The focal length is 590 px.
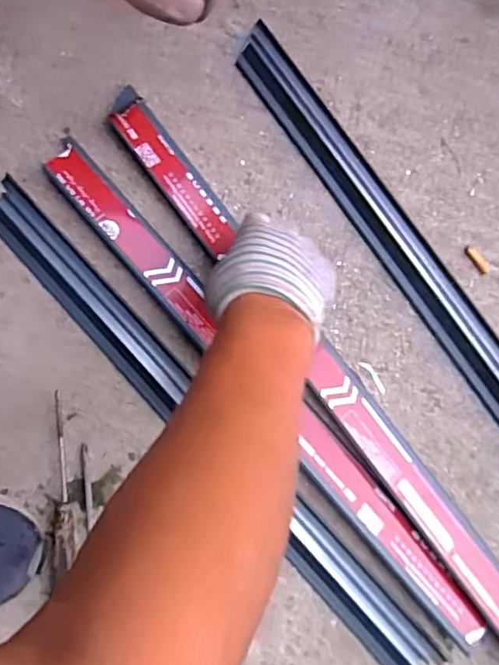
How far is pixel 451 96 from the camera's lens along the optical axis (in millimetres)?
602

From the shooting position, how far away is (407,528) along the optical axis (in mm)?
601

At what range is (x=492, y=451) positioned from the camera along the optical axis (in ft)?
2.01

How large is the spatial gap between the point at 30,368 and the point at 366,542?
35.4cm

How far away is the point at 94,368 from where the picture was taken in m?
0.60

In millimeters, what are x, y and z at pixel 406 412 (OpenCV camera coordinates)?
(152, 69, 611)

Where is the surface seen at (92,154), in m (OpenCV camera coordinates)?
(-0.164, -0.189, 0.587)

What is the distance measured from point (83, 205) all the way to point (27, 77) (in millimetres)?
159

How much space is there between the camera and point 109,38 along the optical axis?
0.58m

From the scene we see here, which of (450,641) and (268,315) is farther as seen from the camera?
(450,641)

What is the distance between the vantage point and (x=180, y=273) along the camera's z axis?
58.2cm

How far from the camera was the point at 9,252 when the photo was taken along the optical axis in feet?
1.91

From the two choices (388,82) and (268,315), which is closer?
(268,315)

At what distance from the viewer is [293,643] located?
60.9 cm

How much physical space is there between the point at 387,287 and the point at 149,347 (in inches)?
9.68

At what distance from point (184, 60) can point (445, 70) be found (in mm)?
285

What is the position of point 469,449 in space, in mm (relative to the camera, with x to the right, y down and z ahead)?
(211, 103, 614)

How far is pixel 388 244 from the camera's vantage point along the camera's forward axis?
59.1 cm

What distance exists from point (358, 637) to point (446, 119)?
50.5cm

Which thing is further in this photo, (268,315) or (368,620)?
(368,620)

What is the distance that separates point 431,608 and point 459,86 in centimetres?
50.6
